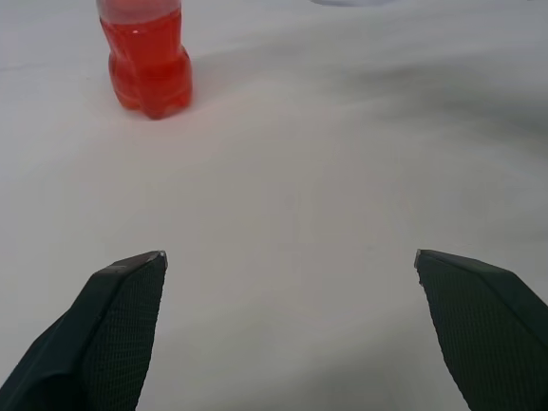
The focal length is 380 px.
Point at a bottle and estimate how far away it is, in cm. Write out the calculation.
Pixel: (150, 65)
Edges: (109, 62), (184, 49)
Size in the image = √((184 - 109)² + (62 - 49)²) = 76 px
Physical size ≈ 5.1 cm
Distance from the camera = focal length · physical size / size in the image = 380 · 5.1 / 76 = 25.5 cm
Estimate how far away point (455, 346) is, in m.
0.084
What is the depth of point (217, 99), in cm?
28.2
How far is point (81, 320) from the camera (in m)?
0.064
